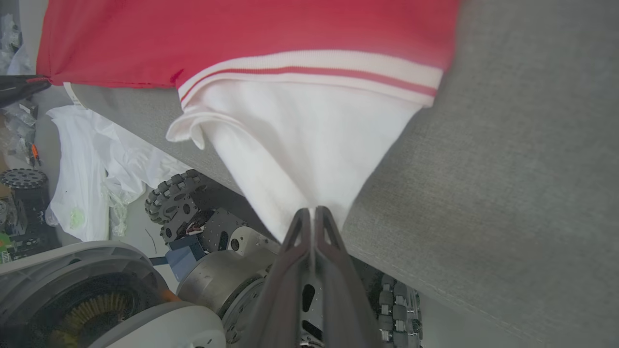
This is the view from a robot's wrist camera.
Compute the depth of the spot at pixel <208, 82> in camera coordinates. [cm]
Around 14.3 cm

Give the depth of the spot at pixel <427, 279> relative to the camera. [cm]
Around 14.3 cm

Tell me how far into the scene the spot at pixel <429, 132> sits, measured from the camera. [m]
Around 0.126 m

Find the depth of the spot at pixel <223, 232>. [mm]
Around 454 mm

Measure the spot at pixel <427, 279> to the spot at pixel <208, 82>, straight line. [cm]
Around 17.8 cm

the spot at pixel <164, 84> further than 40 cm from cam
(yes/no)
No

